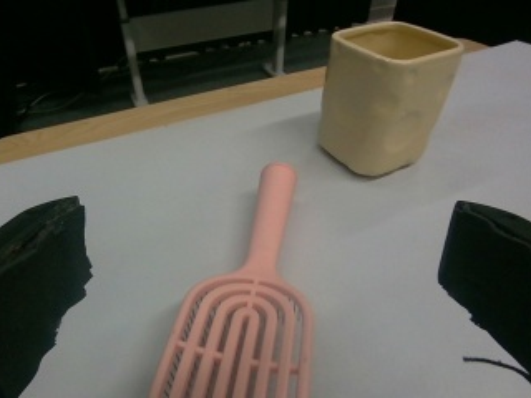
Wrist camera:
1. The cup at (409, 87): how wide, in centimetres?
about 9.8cm
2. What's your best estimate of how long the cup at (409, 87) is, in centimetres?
about 13.8cm
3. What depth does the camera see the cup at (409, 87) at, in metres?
about 0.269m
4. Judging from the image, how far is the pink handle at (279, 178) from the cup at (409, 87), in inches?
about 4.6in
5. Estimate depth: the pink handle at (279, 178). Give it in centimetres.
about 28.2cm
